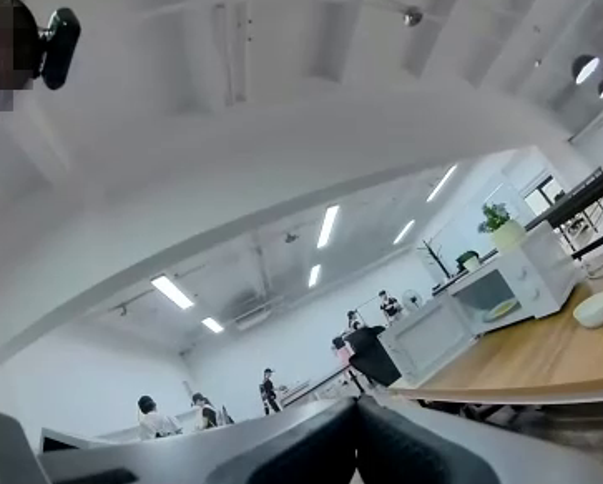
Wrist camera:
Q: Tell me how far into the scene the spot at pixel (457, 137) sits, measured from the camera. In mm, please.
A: 2665 mm from the camera.
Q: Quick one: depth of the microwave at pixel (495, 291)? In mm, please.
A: Maybe 903 mm.
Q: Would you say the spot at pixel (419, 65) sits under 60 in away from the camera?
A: Nope
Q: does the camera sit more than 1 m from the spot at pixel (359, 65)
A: Yep
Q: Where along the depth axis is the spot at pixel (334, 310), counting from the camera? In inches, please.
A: 207.3 in, roughly.
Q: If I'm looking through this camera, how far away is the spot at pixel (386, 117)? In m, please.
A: Maybe 2.579 m.
